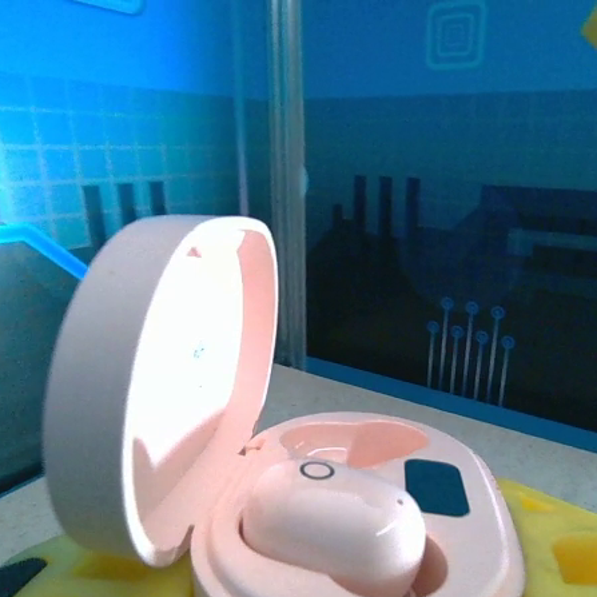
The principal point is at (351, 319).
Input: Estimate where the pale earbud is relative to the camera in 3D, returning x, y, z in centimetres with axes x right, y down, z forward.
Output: [-0.4, 2.2, 5.8]
